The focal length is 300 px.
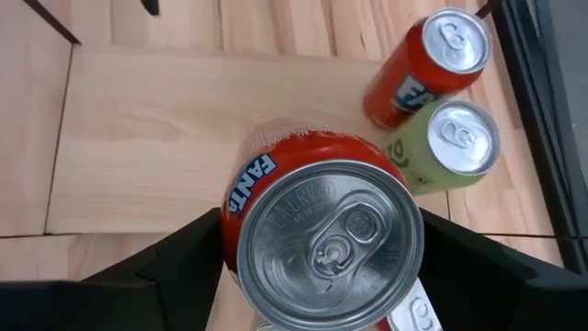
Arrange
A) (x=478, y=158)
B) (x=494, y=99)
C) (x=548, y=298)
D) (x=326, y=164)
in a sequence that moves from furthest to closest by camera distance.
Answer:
(x=494, y=99)
(x=478, y=158)
(x=326, y=164)
(x=548, y=298)

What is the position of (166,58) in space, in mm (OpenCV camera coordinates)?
(-139, -120, 327)

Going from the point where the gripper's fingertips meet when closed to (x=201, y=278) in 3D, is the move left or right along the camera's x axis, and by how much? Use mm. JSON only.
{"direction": "left", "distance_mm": 35}

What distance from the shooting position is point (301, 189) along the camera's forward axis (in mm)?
76

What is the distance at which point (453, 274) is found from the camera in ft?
0.257

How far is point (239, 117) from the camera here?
320 mm

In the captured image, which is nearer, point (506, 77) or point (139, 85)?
point (139, 85)

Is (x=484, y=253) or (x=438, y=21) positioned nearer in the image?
(x=484, y=253)

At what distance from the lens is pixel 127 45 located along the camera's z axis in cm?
36.9

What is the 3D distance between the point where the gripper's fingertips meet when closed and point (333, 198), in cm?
3.3

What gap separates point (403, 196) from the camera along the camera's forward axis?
0.082m

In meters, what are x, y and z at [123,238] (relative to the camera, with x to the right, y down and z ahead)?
(-0.182, 0.077, 0.320)

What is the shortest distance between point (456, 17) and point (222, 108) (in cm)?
22.7

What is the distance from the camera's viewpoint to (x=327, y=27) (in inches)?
15.89

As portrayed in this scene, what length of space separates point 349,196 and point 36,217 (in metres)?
0.374

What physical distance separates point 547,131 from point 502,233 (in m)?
0.151

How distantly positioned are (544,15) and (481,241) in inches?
20.83

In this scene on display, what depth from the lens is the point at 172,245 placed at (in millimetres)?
74

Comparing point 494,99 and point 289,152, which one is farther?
point 494,99

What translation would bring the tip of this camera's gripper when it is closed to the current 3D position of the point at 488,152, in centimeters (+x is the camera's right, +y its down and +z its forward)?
(12.4, -2.9, 9.3)

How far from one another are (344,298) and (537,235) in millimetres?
411

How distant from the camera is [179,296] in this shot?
2.73 inches

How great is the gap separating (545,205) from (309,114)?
330mm

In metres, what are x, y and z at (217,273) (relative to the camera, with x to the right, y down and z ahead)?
(-0.023, 0.033, 0.093)

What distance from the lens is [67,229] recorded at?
27.8 centimetres

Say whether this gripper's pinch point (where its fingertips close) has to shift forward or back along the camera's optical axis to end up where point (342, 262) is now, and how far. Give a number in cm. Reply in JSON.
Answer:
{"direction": "back", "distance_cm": 2.6}

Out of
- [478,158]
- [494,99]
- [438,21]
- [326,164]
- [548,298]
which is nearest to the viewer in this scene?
[548,298]
